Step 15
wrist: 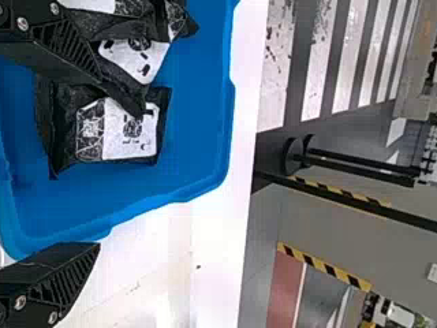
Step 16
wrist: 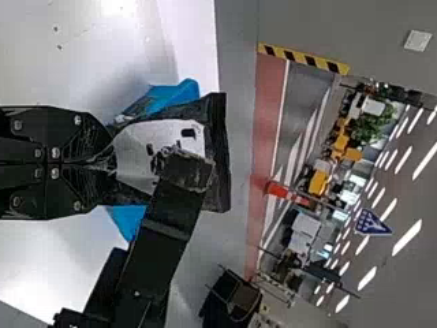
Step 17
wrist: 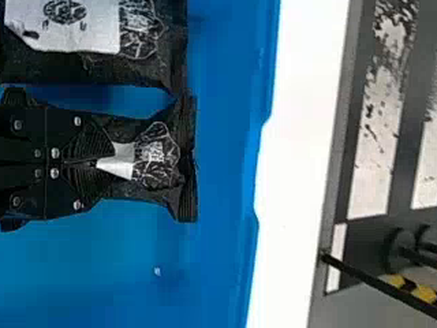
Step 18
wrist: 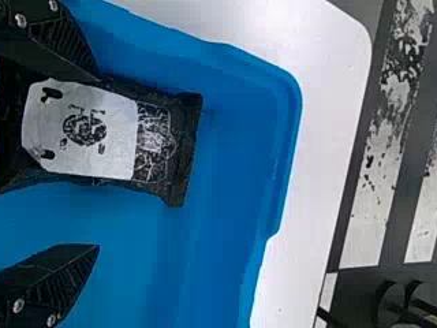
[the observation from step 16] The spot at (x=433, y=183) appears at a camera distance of 5.40 meters.
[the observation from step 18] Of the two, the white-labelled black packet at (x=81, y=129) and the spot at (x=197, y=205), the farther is the spot at (x=197, y=205).
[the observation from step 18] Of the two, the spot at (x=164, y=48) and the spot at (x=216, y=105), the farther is the spot at (x=216, y=105).
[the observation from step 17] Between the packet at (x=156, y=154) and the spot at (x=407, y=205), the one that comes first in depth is the packet at (x=156, y=154).
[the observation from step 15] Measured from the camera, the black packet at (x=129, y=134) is 0.28 meters away.
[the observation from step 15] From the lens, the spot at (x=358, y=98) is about 3.72 meters away.
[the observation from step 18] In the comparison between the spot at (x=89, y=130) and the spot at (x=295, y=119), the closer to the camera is the spot at (x=89, y=130).
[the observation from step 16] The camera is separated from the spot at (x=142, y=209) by 0.54 meters.
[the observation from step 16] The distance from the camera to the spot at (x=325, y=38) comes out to 2.30 meters.
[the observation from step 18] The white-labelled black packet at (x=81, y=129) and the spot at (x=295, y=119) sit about 0.14 meters from each other.
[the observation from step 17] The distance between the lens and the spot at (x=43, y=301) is 0.24 meters.
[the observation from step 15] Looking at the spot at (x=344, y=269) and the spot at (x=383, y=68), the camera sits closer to the spot at (x=344, y=269).
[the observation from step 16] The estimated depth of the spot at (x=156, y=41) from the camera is 0.48 meters.
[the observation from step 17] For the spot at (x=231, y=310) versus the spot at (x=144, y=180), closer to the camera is the spot at (x=144, y=180).
